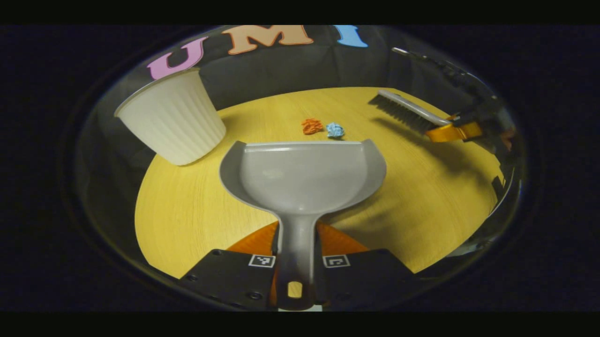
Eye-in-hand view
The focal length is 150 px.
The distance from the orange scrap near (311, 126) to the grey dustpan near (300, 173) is 126 millimeters.
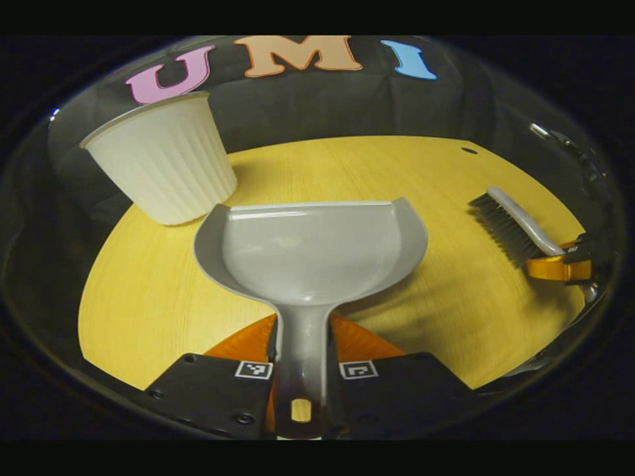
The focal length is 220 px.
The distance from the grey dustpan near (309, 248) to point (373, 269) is 58 millimeters.
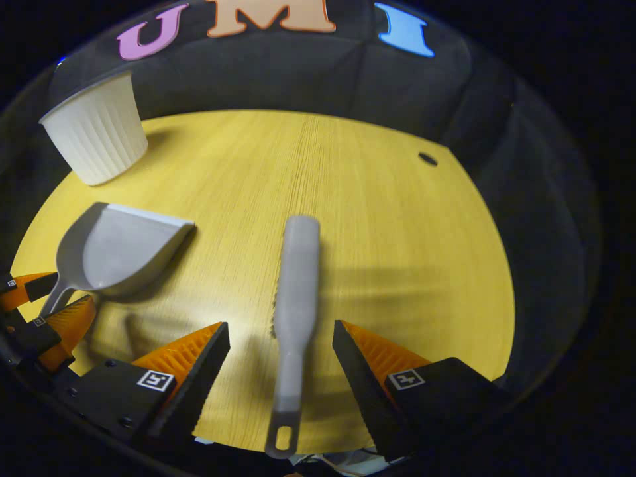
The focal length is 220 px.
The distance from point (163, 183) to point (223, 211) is 138 millimeters.
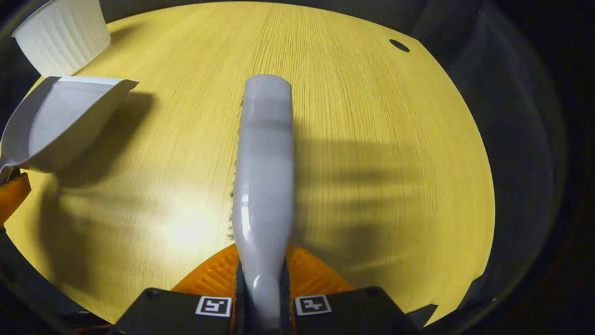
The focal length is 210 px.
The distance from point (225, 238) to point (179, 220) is 45 millimeters.
